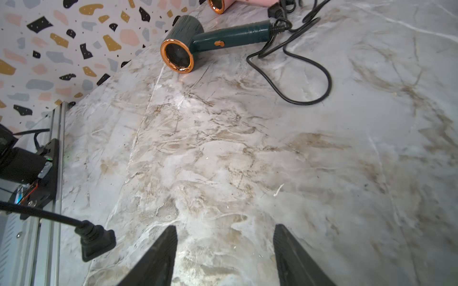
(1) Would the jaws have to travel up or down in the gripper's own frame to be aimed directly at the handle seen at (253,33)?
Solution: Up.
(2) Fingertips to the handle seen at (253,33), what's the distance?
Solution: 32.9 cm.
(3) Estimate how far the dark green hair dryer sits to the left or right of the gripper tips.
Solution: Left 8.5 cm.
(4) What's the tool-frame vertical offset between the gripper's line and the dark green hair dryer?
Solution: Up 11.4 cm.
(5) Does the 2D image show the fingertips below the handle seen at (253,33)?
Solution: Yes.
